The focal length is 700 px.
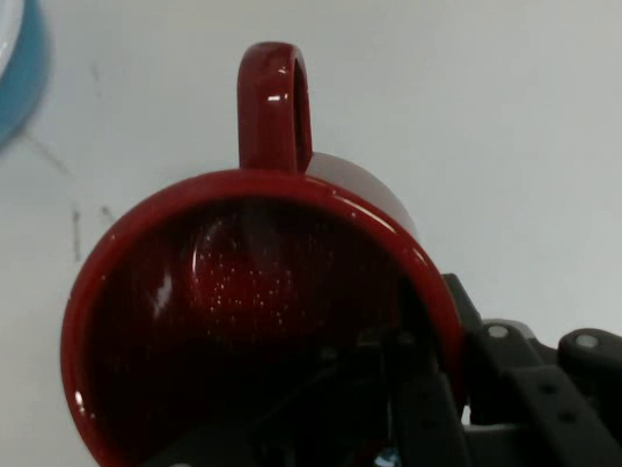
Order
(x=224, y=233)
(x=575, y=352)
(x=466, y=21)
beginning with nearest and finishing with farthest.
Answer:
(x=575, y=352) < (x=224, y=233) < (x=466, y=21)

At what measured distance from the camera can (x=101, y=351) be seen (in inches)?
7.14

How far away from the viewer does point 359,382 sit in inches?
5.54

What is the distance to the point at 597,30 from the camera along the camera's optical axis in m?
0.331

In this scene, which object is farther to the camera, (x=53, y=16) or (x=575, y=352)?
(x=53, y=16)

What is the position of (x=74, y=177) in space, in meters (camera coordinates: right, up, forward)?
(-0.120, 0.028, 0.359)

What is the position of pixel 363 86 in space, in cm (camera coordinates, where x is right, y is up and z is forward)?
(2.6, 7.2, 34.4)

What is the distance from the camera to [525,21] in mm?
337

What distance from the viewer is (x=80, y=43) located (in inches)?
14.62

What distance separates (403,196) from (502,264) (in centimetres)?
5.5

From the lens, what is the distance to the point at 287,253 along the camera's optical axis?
8.50 inches

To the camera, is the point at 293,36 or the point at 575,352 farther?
the point at 293,36

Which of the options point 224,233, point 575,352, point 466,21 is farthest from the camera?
point 466,21

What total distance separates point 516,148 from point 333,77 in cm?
9.5

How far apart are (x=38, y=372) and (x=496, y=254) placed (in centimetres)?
22.6

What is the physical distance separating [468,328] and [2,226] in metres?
0.280

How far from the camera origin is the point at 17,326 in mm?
350

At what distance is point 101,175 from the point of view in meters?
0.357

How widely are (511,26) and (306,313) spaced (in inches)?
7.72

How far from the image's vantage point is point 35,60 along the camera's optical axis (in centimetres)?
34.9

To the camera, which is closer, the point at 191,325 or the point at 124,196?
the point at 191,325

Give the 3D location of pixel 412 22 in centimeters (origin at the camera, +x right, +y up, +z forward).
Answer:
(5.0, 10.4, 34.5)

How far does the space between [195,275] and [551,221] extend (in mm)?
180
